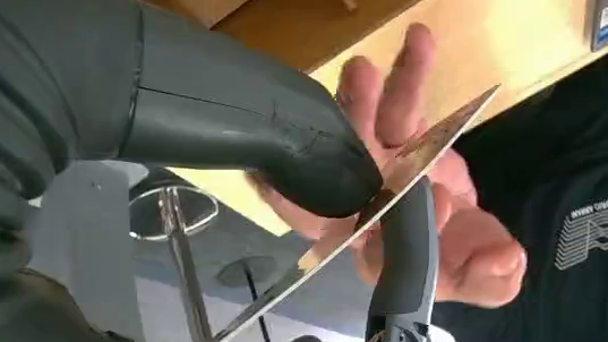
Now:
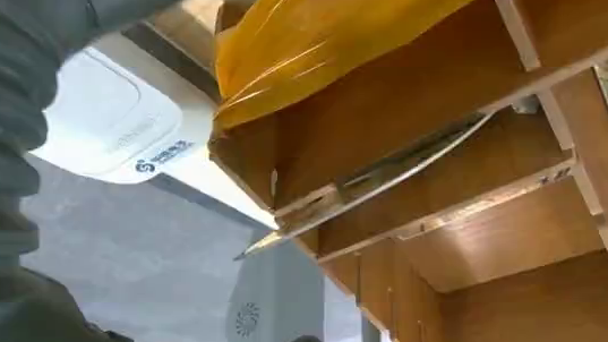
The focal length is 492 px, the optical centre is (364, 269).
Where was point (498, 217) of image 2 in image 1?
out of view
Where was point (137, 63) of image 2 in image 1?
out of view
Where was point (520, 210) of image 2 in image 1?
out of view
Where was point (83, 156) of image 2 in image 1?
out of view
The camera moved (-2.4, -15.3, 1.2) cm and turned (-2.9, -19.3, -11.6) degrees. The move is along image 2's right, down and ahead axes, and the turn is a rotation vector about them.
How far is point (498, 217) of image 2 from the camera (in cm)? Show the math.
In image 1: out of view, so can't triangulate
Depth ~ 22.0 cm
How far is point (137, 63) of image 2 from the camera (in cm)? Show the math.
In image 1: out of view, so can't triangulate
Depth ~ 17.8 cm
